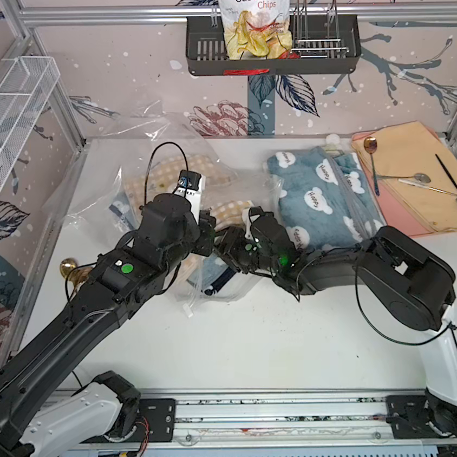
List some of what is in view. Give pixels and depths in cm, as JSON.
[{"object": "rainbow metallic spoon", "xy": [370, 144], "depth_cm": 118.7}, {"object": "silver spoon", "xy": [422, 177], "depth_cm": 112.6}, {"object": "aluminium base rail", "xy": [196, 420], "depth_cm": 75.8}, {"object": "beige folded cloth", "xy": [418, 165], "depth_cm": 116.0}]
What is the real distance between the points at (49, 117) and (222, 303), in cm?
72.9
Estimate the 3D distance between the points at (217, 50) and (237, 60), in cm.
9.0
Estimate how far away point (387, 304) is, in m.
0.549
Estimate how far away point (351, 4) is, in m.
0.976
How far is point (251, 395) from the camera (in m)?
0.786
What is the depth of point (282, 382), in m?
0.799
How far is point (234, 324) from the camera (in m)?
0.869
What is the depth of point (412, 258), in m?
0.563
